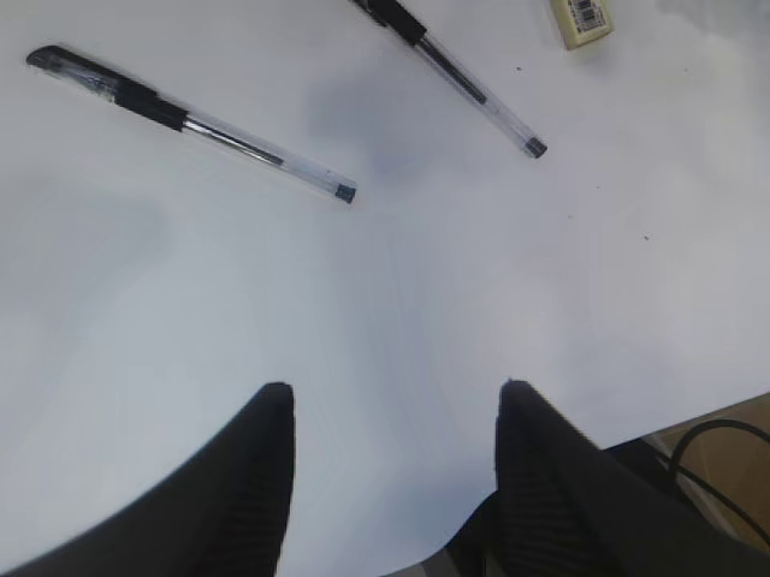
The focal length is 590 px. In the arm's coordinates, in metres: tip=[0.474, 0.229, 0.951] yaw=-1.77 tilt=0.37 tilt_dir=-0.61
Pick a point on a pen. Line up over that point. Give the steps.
Pen: at (57, 60)
Where the gripper would land: (336, 323)
Error right in the picture ≈ -0.121 m
Error up in the picture ≈ 0.116 m
Picture right, in the arm's axes = (cos(yaw), sin(yaw)) = (cos(-1.77), sin(-1.77)) = (-0.198, -0.980)
Picture up, in the arm's axes = (-sin(yaw), cos(yaw)) = (0.980, -0.198)
Move = error right · picture right + error up · picture up = -0.121 · (-0.198, -0.980) + 0.116 · (0.980, -0.198) = (0.138, 0.096) m
New position = tip + move = (0.474, 0.229) + (0.138, 0.096) = (0.612, 0.325) m
Distance to move = √(0.138² + 0.096²) = 0.168 m
Lined up to begin with (within 0.02 m)? 0.168 ≥ 0.02, so no
